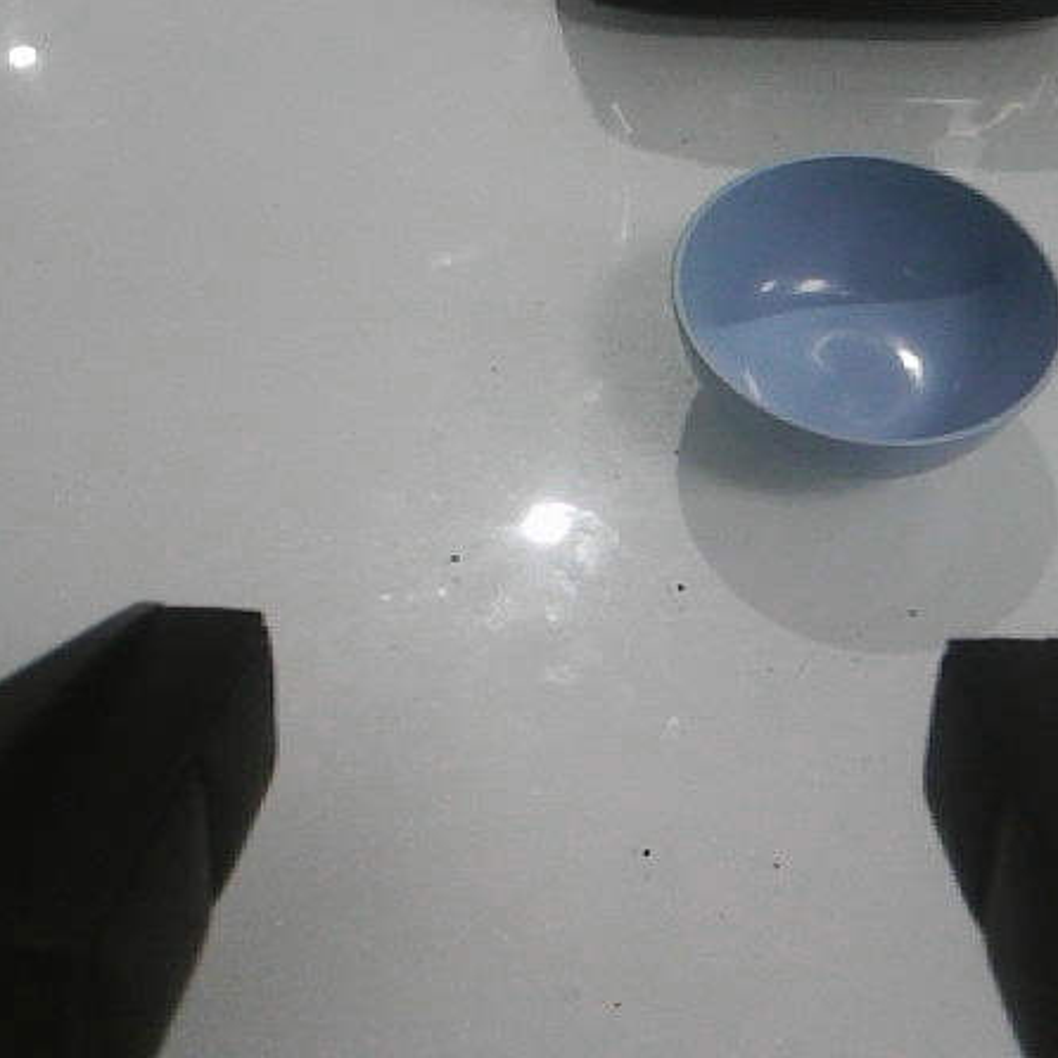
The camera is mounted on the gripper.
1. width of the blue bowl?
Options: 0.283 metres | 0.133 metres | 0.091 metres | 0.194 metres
0.133 metres
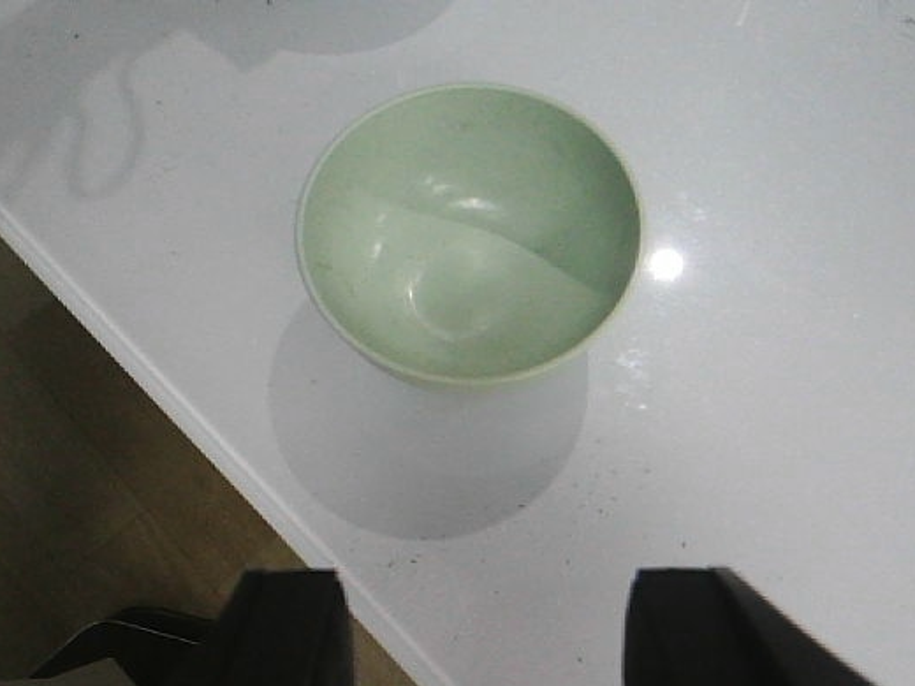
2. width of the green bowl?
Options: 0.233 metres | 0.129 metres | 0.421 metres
0.129 metres
